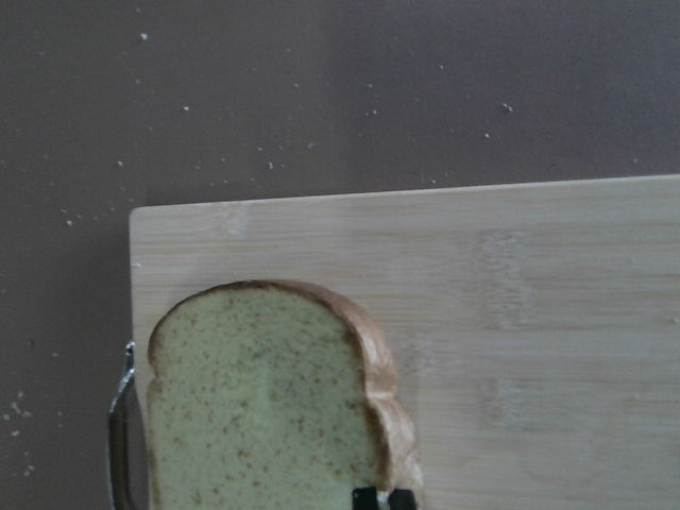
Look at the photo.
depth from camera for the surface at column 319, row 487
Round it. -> Estimated at 6 in.
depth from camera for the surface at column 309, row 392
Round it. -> Estimated at 6 in.
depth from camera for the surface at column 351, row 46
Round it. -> Estimated at 9 in.
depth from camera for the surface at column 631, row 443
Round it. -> Estimated at 7 in.
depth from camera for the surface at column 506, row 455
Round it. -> Estimated at 7 in.
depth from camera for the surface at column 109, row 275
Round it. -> Estimated at 10 in.
